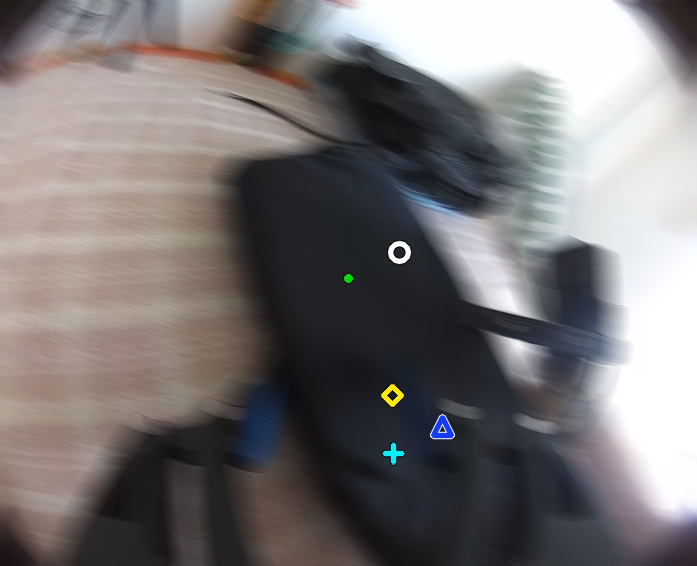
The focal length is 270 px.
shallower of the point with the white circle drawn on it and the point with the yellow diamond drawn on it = the point with the yellow diamond drawn on it
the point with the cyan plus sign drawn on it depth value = 10.6 cm
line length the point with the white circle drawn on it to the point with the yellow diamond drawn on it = 9.1 cm
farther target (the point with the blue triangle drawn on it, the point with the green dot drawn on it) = the point with the green dot drawn on it
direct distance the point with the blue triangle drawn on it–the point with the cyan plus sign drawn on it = 5.1 cm
